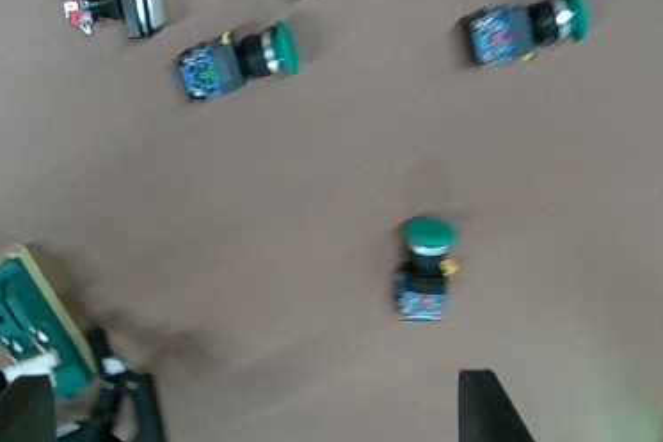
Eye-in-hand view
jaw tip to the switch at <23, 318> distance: 39 centimetres
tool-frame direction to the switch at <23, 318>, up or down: down
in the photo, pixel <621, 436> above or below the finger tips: below
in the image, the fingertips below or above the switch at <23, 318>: below
